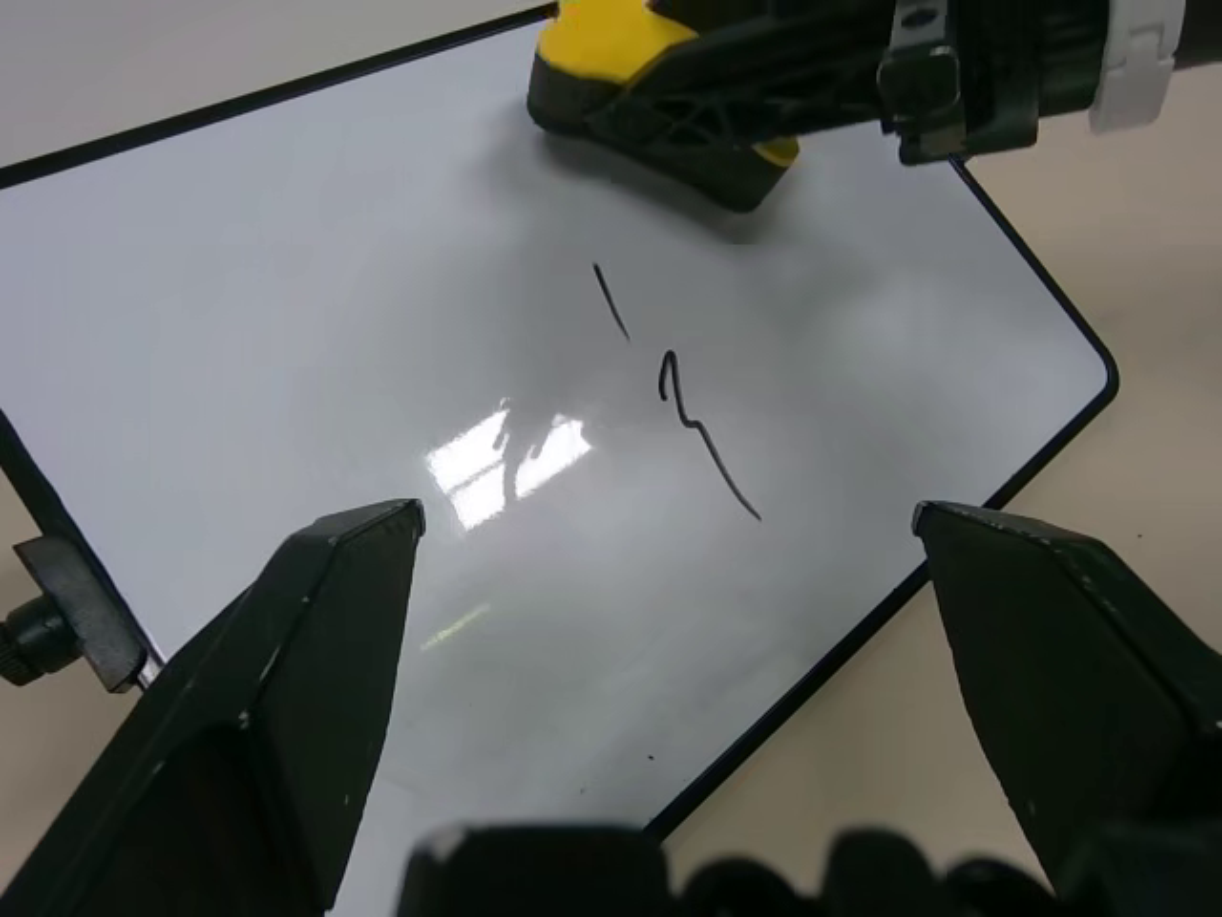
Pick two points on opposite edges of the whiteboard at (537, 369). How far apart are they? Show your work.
Actual size ≈ 19.5 cm
Edge pixels: (340, 85), (770, 705)
Size in pixels = √((770 − 340)² + (705 − 85)²) = 755 px
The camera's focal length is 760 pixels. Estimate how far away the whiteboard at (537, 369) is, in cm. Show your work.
Distance from the camera = focal length × actual size / size in pixels = 760 × 19.5 / 755 = 19.6 cm
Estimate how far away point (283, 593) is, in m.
0.069
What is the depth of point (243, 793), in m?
0.062
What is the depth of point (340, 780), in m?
0.074
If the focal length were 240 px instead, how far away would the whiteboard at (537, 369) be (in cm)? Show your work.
Distance from the camera = focal length × actual size / size in pixels = 240 × 19.5 / 755 = 6.2 cm
